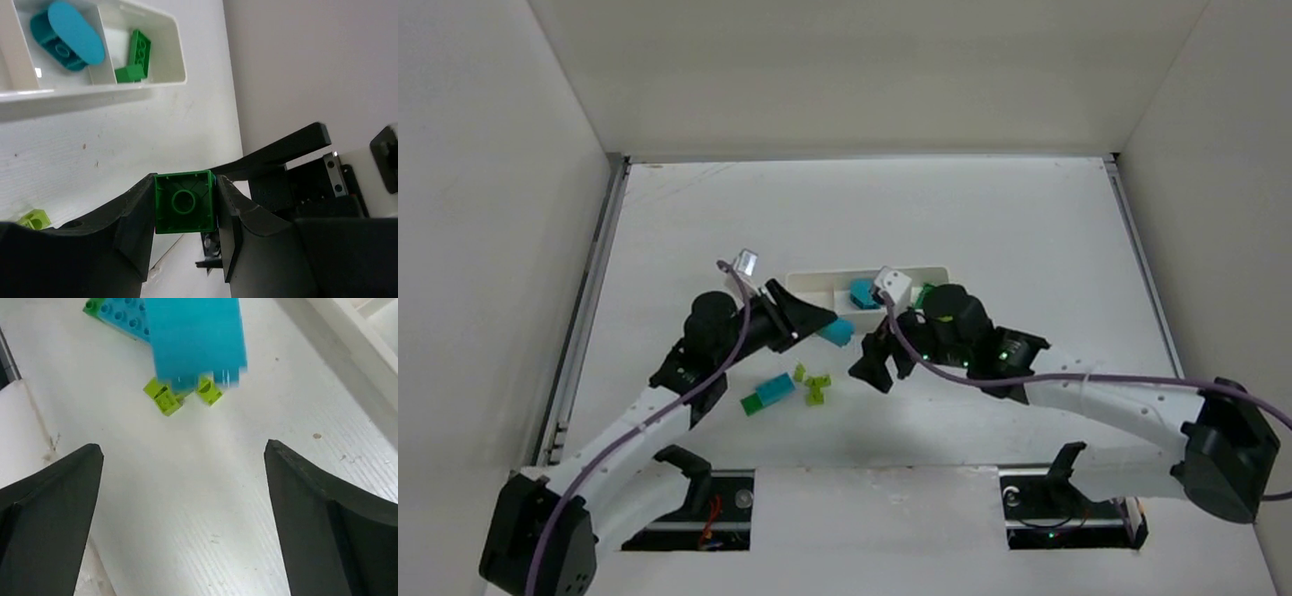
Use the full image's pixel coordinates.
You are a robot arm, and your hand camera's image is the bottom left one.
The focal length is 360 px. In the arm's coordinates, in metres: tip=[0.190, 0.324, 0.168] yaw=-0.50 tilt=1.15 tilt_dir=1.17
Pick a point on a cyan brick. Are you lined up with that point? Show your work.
Cyan brick: at (195, 321)
Spot straight below the gripper: (230, 473)
Gap right in the picture ≈ 0.016 m (measured in the arm's xy plane; from this camera angle, the point appears left of the landing spot)
Gap up in the picture ≈ 0.037 m
Picture right, in the arm's axes = (cos(yaw), sin(yaw)) = (cos(-0.50), sin(-0.50)) = (0.878, -0.479)
Picture up, in the arm's axes = (-sin(yaw), cos(yaw)) = (0.479, 0.878)
Move = gap right · picture right + gap up · picture up = 0.016 · (0.878, -0.479) + 0.037 · (0.479, 0.878) = (0.032, 0.025) m
New position = tip + move = (0.190, 0.324) + (0.032, 0.025) = (0.222, 0.349) m
Distance to move = √(0.032² + 0.025²) = 0.041 m
Lined up (within 0.02 m)? 0.041 ≥ 0.02, so no
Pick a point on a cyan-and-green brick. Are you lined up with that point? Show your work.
Cyan-and-green brick: at (118, 307)
Spot straight below the gripper: (230, 473)
Gap right in the picture ≈ -0.087 m
Gap up in the picture ≈ 0.143 m
Picture right, in the arm's axes = (cos(yaw), sin(yaw)) = (cos(-0.50), sin(-0.50)) = (0.878, -0.479)
Picture up, in the arm's axes = (-sin(yaw), cos(yaw)) = (0.479, 0.878)
Move = gap right · picture right + gap up · picture up = -0.087 · (0.878, -0.479) + 0.143 · (0.479, 0.878) = (-0.008, 0.167) m
New position = tip + move = (0.190, 0.324) + (-0.008, 0.167) = (0.182, 0.491) m
Distance to move = √((-0.008)² + 0.167²) = 0.167 m
Lined up (within 0.02 m)? 0.167 ≥ 0.02, so no
